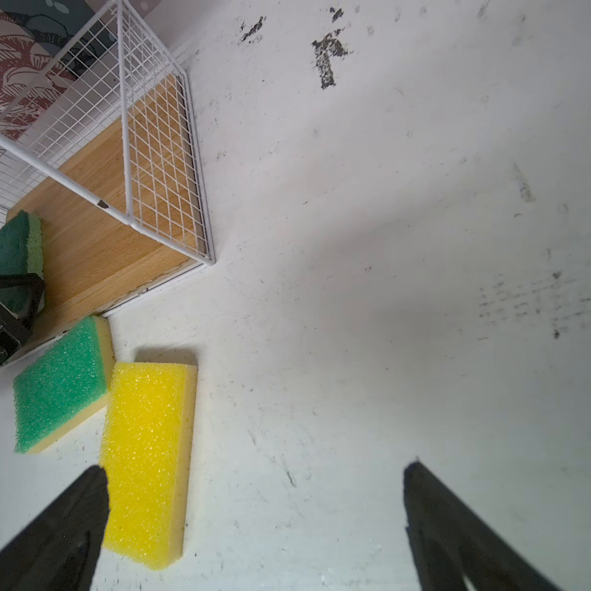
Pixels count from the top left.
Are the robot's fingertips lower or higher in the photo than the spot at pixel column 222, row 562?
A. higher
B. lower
A.
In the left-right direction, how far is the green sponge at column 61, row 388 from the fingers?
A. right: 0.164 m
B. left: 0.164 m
B.
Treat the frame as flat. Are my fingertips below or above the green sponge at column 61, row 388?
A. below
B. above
A.
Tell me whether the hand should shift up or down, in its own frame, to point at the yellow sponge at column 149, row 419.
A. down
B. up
A.
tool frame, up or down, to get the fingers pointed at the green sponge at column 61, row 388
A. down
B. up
A.
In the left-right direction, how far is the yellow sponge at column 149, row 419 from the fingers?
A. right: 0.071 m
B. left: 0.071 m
B.
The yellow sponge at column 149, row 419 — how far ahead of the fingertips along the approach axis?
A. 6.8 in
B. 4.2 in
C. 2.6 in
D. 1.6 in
B.
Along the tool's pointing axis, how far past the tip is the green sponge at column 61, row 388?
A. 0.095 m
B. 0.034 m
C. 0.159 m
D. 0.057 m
C.
